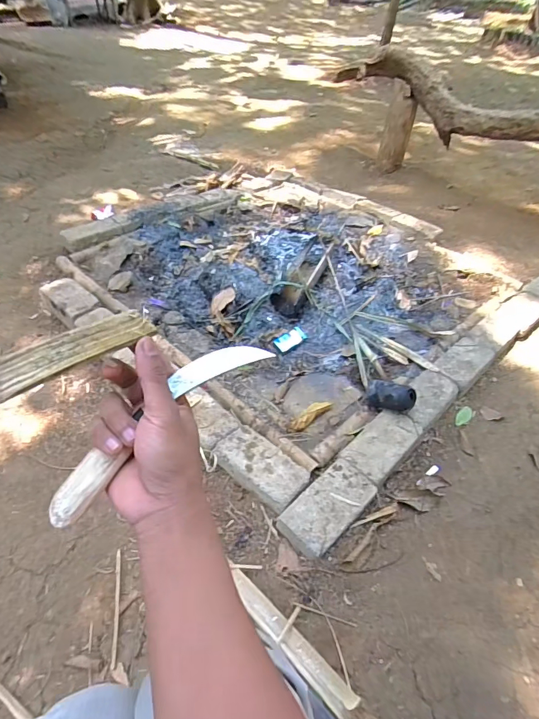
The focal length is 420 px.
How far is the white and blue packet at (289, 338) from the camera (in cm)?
137.3
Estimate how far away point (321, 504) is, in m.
0.861
